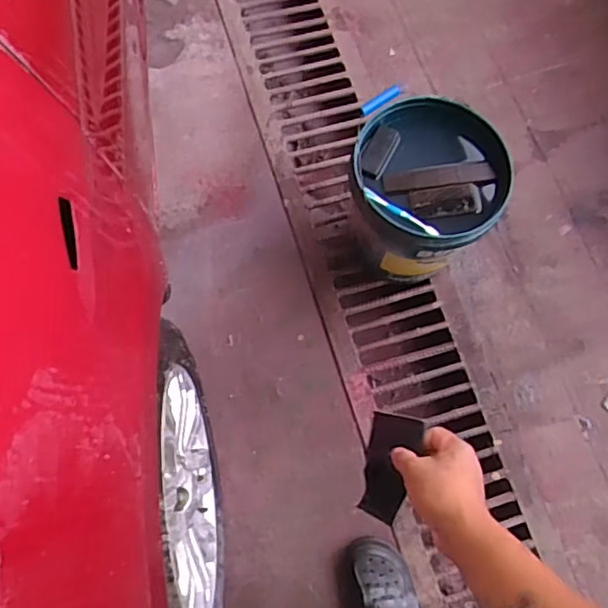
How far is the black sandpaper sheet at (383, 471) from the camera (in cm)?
65.2
